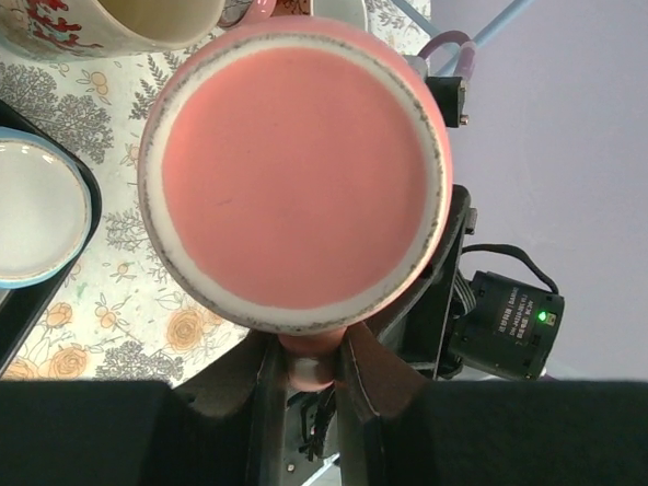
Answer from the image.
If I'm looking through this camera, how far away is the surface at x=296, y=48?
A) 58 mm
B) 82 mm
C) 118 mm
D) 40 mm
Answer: B) 82 mm
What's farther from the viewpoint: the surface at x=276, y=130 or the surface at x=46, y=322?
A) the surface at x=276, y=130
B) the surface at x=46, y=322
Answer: B) the surface at x=46, y=322
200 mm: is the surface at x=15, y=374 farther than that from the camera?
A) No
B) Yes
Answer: B) Yes
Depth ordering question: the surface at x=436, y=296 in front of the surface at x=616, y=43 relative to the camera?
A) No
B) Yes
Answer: B) Yes
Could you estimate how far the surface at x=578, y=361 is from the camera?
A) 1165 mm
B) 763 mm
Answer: B) 763 mm
